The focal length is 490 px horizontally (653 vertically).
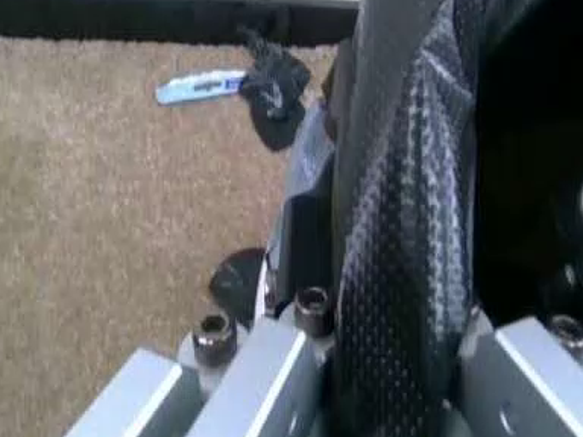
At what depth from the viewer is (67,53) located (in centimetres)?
50.2

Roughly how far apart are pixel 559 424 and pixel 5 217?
1.476 feet

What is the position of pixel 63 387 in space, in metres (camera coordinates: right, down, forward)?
(-0.170, 0.094, 0.379)

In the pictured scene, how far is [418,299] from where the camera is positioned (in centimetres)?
8.5

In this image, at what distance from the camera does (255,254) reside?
453 mm

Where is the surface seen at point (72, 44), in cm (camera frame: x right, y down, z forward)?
(-22.5, -13.4, 50.8)

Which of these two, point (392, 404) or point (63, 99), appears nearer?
point (392, 404)

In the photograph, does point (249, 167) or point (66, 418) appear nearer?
point (66, 418)

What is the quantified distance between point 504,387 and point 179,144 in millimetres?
440

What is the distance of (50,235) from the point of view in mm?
424

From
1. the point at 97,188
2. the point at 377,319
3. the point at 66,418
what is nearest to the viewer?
the point at 377,319

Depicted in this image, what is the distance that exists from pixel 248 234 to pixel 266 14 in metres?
0.195

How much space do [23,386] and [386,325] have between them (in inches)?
14.38

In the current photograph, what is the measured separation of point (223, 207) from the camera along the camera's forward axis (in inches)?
18.46

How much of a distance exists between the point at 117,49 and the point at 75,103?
6.7cm

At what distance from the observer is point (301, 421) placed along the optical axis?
0.288 feet

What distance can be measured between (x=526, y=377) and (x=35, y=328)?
0.397 m

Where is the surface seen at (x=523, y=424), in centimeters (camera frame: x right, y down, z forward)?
(3.6, 2.4, 7.5)

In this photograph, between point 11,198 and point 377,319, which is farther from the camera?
point 11,198

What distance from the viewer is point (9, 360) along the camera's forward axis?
0.378 metres

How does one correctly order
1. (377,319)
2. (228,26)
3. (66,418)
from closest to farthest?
(377,319), (66,418), (228,26)

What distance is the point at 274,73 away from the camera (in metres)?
0.534

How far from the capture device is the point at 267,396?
0.074m
